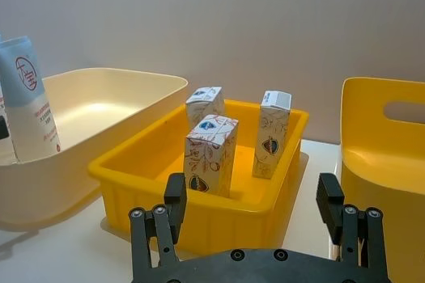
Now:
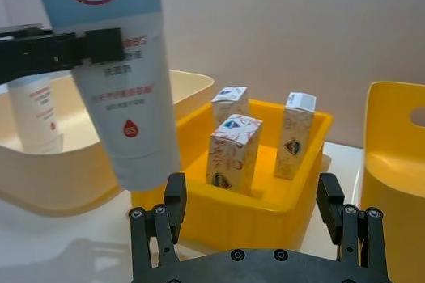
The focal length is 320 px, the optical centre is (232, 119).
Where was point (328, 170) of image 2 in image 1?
[305, 168]
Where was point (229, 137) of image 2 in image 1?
[205, 139]
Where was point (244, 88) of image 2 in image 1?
[219, 88]
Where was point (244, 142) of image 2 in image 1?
[221, 143]
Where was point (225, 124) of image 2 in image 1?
[200, 125]
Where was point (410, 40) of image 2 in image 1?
[380, 35]
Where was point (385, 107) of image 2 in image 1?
[359, 102]
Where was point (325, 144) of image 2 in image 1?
[302, 141]
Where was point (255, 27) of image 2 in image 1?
[228, 26]
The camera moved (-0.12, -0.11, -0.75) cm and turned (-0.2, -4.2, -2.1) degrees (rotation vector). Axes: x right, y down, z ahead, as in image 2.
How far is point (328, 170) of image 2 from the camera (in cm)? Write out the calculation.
Match in image 1: (305, 168)
Lens distortion: small
Without the rotation = (305, 168) rotated by (0.2, 4.2, 2.1) degrees = (328, 171)
Parallax in y = 171 − 170 = 1 px, too small to triangulate
Estimated depth ≈ 45.0 cm
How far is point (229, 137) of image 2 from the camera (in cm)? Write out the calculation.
Match in image 1: (205, 139)
Lens distortion: small
Without the rotation = (205, 139) rotated by (0.2, 4.2, 2.1) degrees = (228, 137)
Parallax in x = 228 − 229 = -1 px, too small to triangulate
Estimated depth ≈ 29.4 cm
